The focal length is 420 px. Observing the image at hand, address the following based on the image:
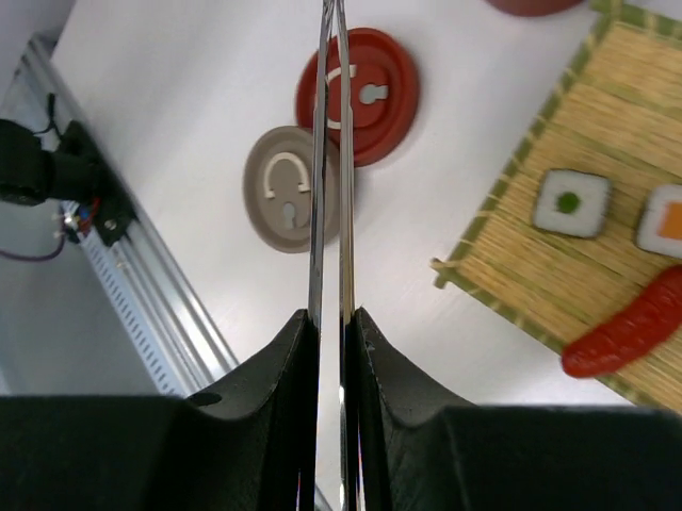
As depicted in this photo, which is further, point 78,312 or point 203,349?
point 78,312

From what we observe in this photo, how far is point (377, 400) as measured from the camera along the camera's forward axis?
73 millimetres

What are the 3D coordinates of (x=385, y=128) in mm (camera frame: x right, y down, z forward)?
(37, -109, 346)

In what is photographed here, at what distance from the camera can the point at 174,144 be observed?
19.76 inches

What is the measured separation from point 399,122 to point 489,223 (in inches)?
4.26

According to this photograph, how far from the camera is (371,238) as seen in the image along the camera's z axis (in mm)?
370

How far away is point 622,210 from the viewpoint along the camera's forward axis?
0.890 ft

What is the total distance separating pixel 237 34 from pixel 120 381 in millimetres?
459

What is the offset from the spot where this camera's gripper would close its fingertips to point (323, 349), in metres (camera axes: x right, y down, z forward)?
(-0.013, 0.066, 0.247)

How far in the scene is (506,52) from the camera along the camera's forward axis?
31.0 cm

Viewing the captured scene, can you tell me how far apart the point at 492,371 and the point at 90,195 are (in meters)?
0.54

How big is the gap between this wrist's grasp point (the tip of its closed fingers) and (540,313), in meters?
0.20

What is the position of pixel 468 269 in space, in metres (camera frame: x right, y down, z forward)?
(0.094, 0.008, 0.309)

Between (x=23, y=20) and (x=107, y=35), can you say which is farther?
(x=23, y=20)

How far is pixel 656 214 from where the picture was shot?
245 millimetres

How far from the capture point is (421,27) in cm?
34.3

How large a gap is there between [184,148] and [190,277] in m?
0.15

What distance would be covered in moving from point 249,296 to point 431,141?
9.47 inches

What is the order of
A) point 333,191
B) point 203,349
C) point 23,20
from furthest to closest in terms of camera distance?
point 23,20 > point 203,349 > point 333,191

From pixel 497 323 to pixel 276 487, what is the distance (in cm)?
28.1

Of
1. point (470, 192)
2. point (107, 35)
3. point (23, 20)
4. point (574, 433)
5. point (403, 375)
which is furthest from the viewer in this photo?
point (23, 20)

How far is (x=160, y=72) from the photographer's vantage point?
1.681ft

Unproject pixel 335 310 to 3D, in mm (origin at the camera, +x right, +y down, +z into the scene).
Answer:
(-5, 48, 388)

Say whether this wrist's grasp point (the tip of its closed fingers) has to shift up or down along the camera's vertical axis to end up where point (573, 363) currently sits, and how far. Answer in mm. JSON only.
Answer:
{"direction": "down", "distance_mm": 46}

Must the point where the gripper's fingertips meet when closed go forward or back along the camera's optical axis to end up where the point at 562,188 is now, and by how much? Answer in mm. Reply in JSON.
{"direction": "forward", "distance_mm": 120}

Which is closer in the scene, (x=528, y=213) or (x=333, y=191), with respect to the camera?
(x=528, y=213)

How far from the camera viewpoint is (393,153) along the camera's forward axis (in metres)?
0.36
